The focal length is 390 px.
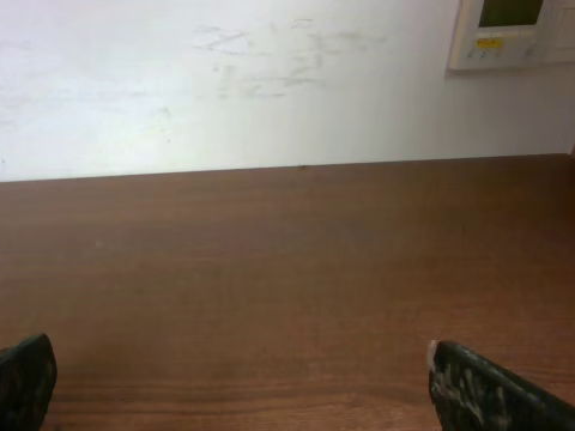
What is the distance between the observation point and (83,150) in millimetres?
570

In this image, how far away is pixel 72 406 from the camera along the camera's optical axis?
0.258 meters

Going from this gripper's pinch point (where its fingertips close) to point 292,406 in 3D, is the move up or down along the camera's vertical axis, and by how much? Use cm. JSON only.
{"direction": "down", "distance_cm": 9.7}

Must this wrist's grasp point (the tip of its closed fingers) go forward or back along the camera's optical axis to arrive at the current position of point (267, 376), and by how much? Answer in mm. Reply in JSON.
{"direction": "forward", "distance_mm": 194}

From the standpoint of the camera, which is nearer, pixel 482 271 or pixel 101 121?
pixel 482 271

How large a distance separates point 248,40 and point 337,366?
43.4 cm

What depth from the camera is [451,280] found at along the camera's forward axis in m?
0.394

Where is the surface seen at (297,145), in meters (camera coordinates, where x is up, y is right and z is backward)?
(0.110, 0.014, -0.617)

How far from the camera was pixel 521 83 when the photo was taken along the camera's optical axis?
617 mm

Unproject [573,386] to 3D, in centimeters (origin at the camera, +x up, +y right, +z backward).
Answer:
(-12.0, 20.0, -29.6)

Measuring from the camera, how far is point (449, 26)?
56.1 centimetres

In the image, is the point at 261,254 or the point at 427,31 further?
the point at 427,31

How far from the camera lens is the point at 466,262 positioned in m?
0.421

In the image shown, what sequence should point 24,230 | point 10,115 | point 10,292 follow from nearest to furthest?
point 10,292
point 24,230
point 10,115

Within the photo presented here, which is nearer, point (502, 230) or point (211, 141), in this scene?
point (502, 230)

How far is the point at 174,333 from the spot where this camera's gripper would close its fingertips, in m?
0.250

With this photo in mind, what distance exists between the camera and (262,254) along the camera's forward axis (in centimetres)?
42.2

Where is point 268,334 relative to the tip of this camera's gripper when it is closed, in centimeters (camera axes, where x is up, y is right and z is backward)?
(-6.4, -0.6, -22.9)

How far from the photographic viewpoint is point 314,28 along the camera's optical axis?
0.537m

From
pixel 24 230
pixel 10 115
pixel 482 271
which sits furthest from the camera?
pixel 10 115

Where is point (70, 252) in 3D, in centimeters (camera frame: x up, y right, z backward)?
(-4.2, -24.7, -41.7)

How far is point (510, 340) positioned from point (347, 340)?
0.129m

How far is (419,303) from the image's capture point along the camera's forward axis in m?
0.363

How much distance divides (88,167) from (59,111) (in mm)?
91

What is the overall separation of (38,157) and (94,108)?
0.124m

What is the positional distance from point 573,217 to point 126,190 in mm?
586

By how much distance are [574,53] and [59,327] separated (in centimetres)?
74.5
